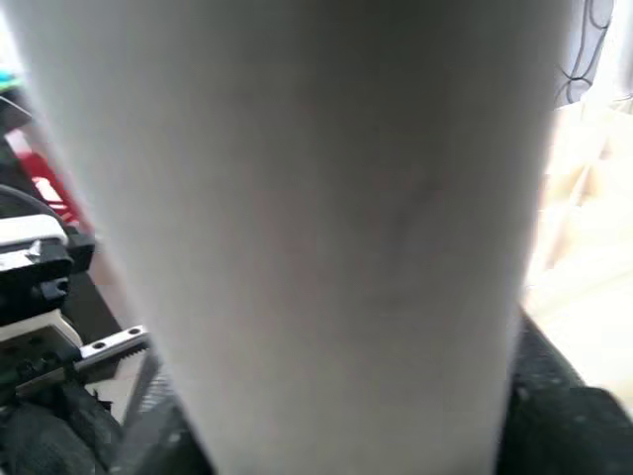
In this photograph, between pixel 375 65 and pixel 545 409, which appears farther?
pixel 545 409

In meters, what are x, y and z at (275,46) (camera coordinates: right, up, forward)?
(-0.004, 0.017, 0.036)

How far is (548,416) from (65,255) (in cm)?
18.5

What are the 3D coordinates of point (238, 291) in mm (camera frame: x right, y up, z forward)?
(-9, -7, 48)

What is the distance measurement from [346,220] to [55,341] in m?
0.195

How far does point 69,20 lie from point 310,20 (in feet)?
0.073

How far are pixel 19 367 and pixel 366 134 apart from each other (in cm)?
19.5

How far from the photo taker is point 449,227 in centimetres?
4.4

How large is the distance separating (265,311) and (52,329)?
184mm

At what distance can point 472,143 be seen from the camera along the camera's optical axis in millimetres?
40

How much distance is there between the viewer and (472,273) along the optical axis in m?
0.047

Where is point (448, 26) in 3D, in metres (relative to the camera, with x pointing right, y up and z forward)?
(0.012, 0.018, 0.035)

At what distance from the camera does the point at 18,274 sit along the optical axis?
159 mm

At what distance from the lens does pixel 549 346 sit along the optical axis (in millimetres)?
69

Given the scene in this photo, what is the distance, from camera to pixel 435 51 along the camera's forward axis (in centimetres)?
3.6

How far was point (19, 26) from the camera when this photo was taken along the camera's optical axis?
0.125 feet

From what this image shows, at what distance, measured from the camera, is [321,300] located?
0.048 metres

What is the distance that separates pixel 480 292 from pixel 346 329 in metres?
0.017

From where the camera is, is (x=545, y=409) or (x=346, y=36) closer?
(x=346, y=36)

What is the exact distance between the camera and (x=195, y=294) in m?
0.049
